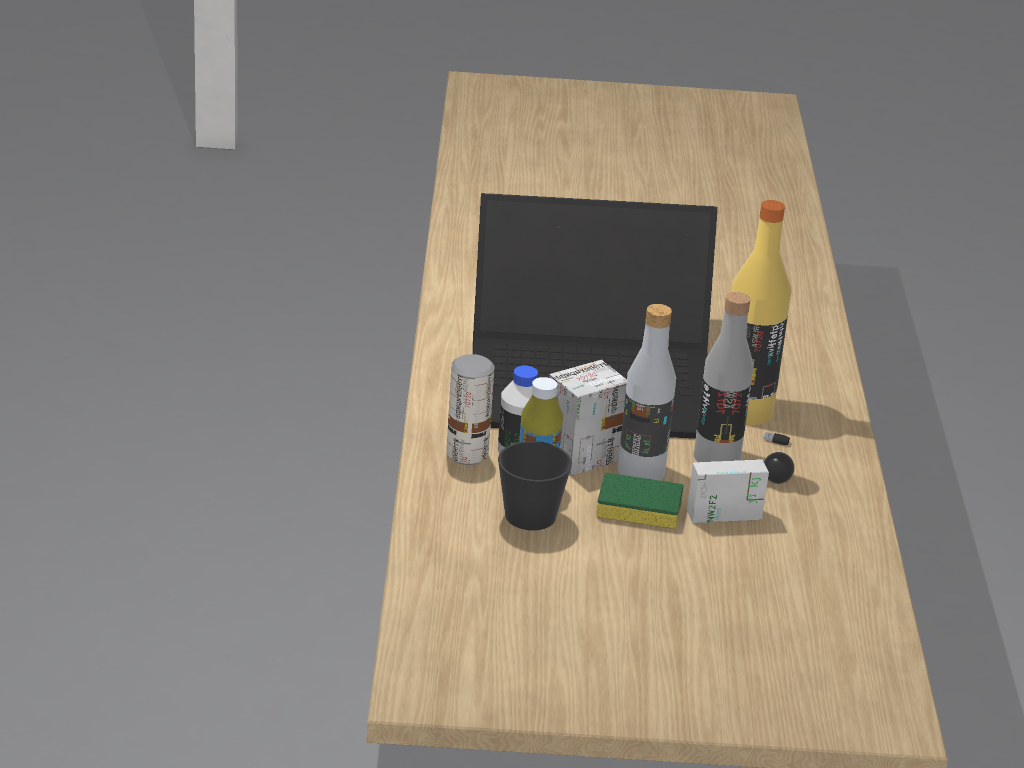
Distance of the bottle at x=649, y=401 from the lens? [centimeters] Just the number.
263
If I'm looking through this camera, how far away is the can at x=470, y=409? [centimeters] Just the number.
266
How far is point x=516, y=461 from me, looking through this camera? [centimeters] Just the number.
261
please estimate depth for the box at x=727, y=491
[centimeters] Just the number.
261
